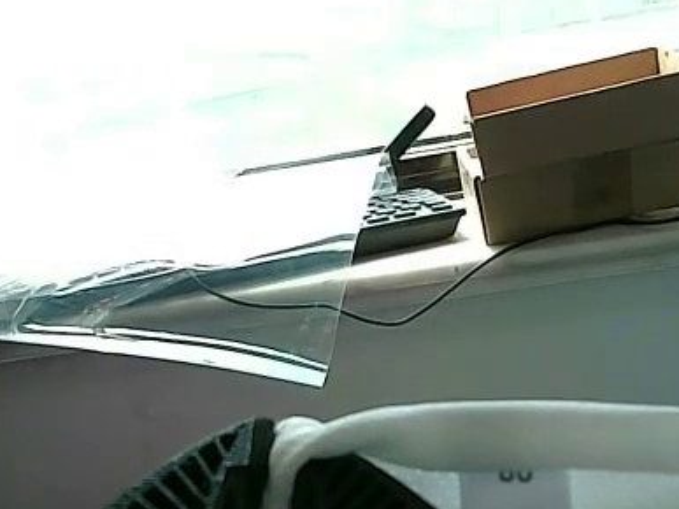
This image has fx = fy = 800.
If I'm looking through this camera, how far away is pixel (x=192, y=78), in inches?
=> 35.4
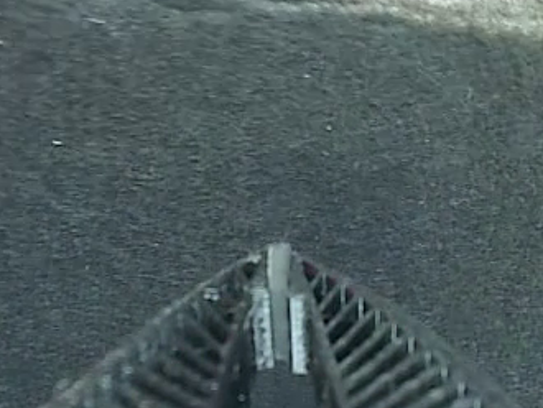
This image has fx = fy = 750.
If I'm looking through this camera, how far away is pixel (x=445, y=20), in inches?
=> 7.9
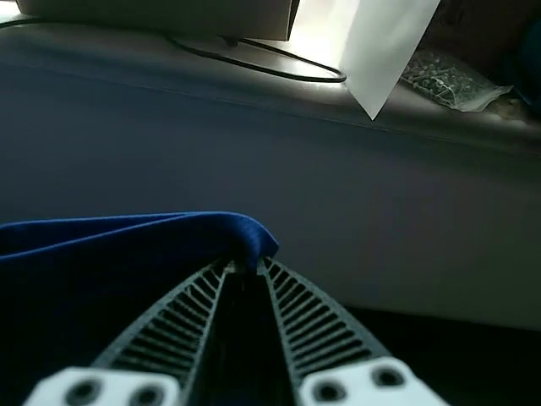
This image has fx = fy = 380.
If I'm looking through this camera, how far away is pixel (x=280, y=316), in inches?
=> 4.0
